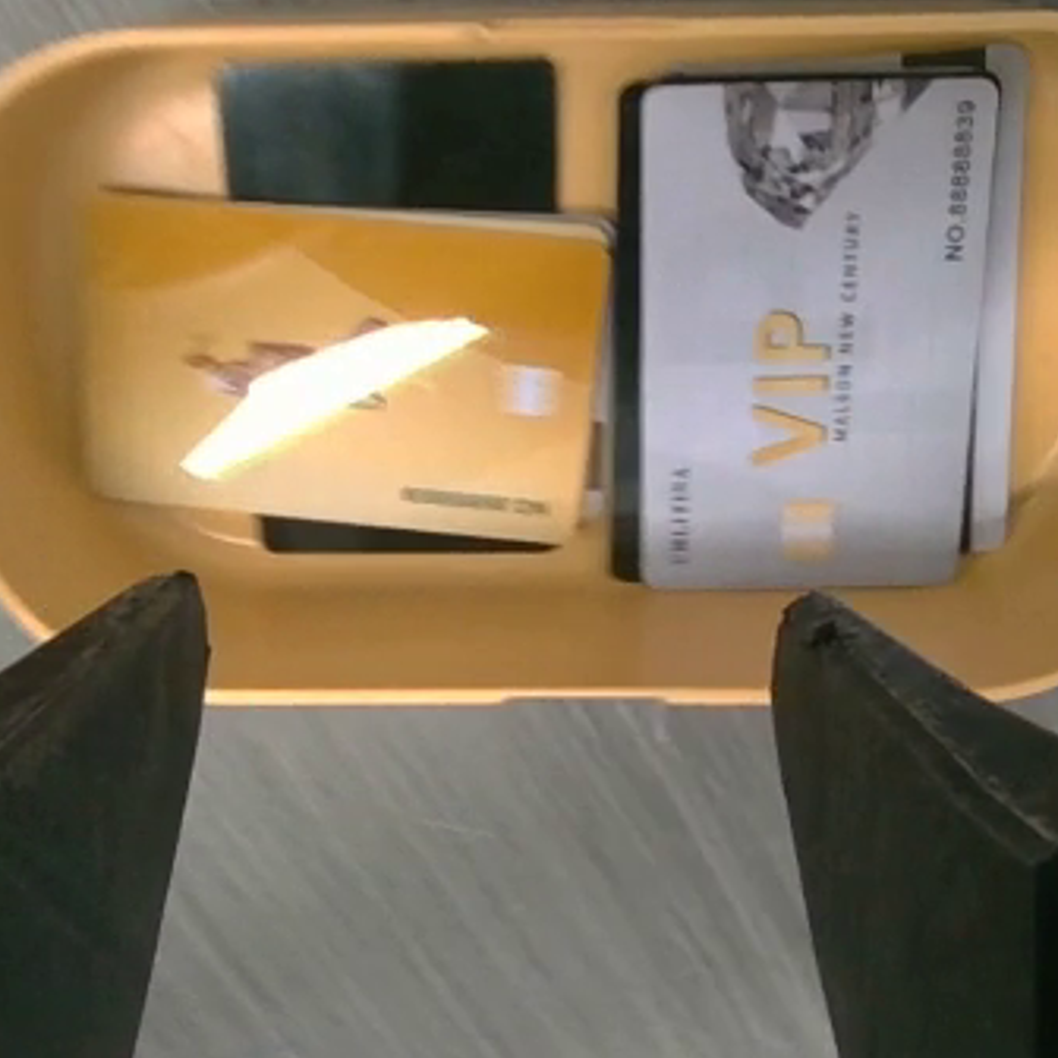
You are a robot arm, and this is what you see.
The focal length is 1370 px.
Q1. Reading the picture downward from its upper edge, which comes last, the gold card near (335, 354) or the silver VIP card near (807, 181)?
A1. the gold card

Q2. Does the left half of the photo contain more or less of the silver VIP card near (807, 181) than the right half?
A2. less

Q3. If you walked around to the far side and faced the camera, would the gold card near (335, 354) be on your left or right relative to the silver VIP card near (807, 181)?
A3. right

